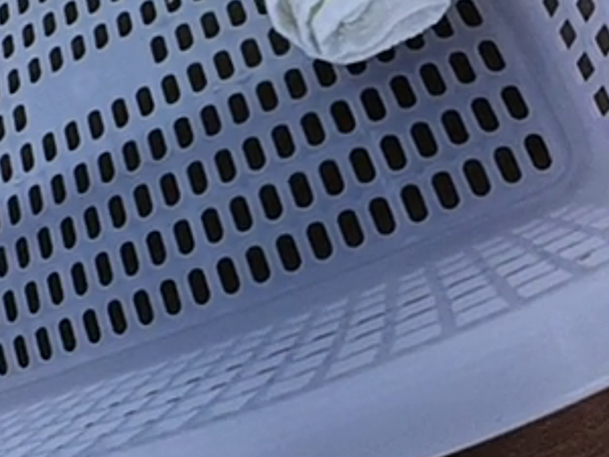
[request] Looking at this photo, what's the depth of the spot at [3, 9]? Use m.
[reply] Roughly 0.240 metres.
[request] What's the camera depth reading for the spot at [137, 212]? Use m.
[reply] Roughly 0.209 metres.
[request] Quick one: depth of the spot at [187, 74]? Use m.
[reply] Roughly 0.214 metres.
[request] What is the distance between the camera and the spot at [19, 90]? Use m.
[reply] Roughly 0.229 metres.
